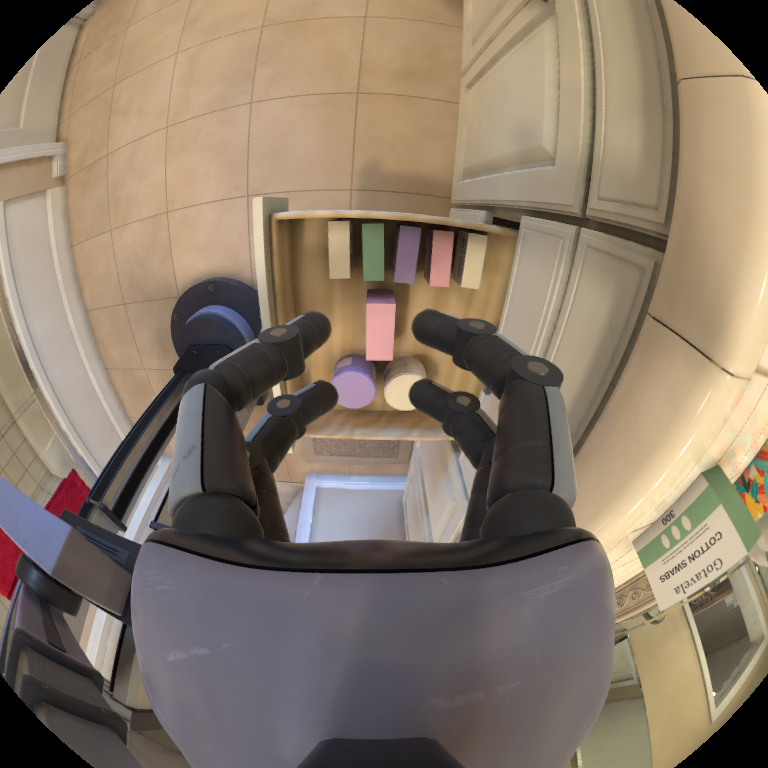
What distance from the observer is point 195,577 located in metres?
0.026

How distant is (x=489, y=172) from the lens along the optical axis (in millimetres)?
405

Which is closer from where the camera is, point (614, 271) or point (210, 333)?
point (614, 271)

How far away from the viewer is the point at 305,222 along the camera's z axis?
41.6 cm

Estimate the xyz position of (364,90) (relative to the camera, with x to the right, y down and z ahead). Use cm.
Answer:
(-5.7, -86.4, 53.9)

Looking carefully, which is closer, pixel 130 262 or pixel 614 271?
pixel 614 271

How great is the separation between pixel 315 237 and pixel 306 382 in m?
0.297

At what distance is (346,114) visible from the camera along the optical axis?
0.587 meters

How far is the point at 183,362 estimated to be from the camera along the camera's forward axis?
0.871 m

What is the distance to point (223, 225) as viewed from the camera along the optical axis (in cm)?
75.7

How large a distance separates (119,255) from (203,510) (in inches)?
53.67

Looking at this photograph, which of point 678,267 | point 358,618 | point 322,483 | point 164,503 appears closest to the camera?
point 358,618

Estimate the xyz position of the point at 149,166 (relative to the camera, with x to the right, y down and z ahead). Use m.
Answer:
(-0.832, -0.771, 0.574)

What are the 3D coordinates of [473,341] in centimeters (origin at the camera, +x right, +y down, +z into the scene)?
(3.2, -1.5, 9.9)

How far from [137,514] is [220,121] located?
5.871 feet

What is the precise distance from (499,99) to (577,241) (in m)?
0.342

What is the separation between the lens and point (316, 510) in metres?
1.288

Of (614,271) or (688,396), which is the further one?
(614,271)

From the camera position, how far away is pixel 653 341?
4.38 inches

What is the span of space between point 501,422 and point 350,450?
4.346 feet

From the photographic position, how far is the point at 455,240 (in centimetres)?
44.2

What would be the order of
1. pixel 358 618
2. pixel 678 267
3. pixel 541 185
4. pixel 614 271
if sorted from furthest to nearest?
pixel 541 185, pixel 614 271, pixel 678 267, pixel 358 618

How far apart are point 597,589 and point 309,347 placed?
4.33 inches
